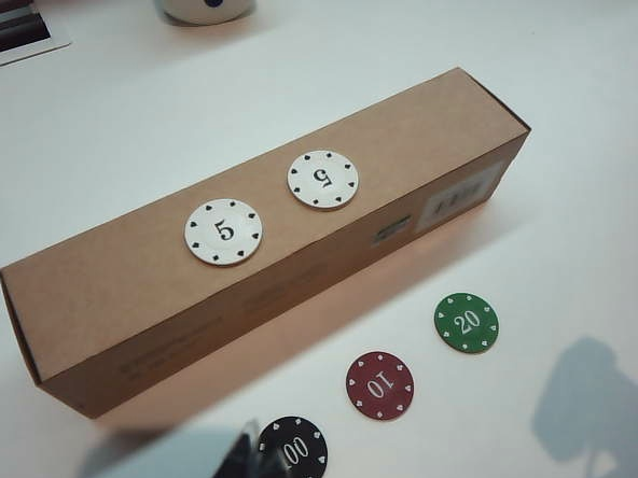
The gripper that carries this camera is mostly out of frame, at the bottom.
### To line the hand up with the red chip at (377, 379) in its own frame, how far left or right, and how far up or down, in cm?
5.1 centimeters to the right, 11.7 centimeters down

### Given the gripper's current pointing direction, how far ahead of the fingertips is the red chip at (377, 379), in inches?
5.8 inches

